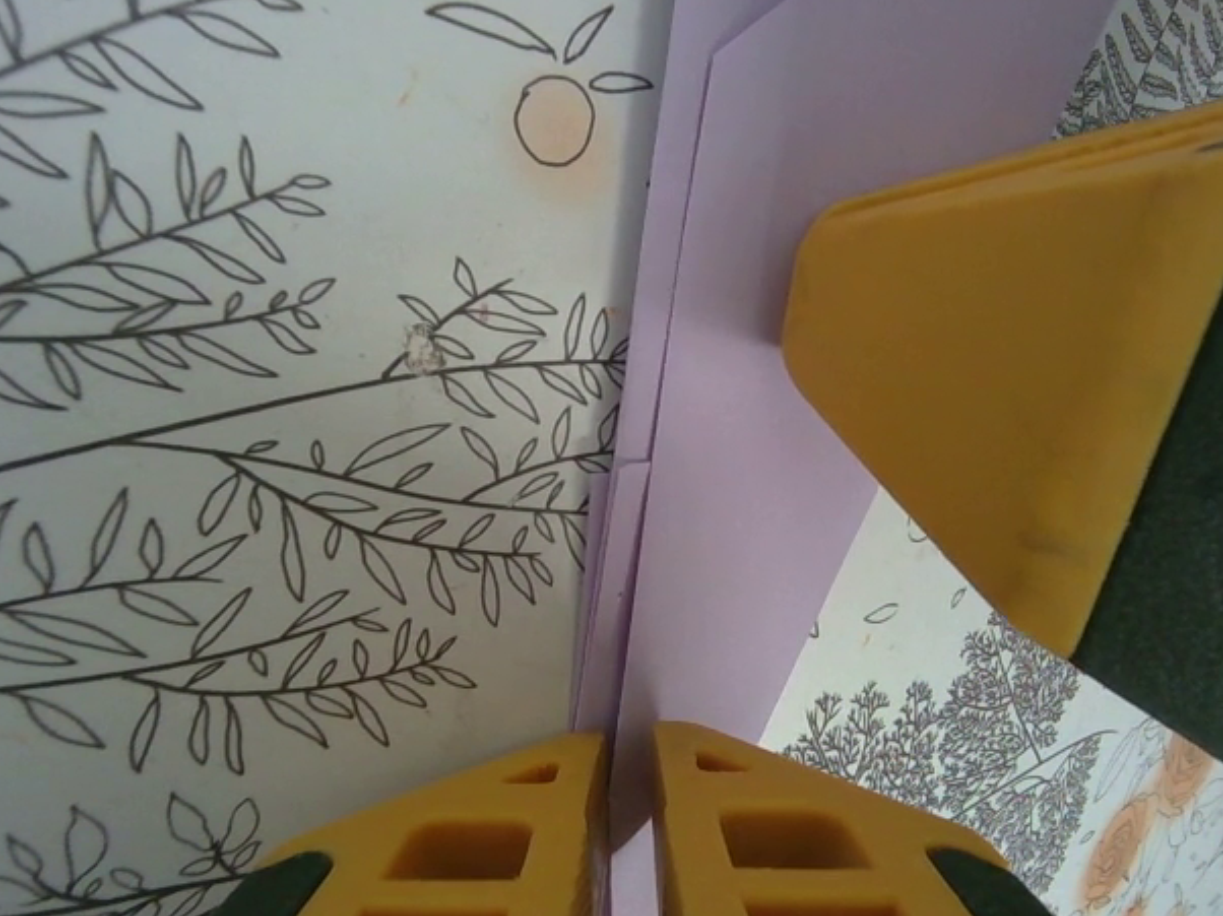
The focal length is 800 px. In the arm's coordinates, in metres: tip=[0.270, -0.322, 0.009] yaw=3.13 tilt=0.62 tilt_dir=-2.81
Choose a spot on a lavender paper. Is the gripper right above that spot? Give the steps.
Lavender paper: at (781, 285)
Going straight down, the gripper lands at: (625, 767)
Gap right in the image: about 0.021 m
Gap up in the image: about 0.054 m
Image right, in the arm's axes = (cos(yaw), sin(yaw)) = (cos(3.13), sin(3.13)) = (-1.000, 0.012)
Image up, in the arm's axes = (-sin(yaw), cos(yaw)) = (-0.012, -1.000)
Move = gap right * image right + gap up * image up = 0.021 * (-1.000, 0.012) + 0.054 * (-0.012, -1.000) = (-0.022, -0.054) m
Target = tip + move = (0.270, -0.322) + (-0.022, -0.054) = (0.248, -0.376) m
Length of the move = sqrt((-0.022)^2 + (-0.054)^2) = 0.058 m
Lined up (within 0.02 m)? 0.058 >= 0.02, so no
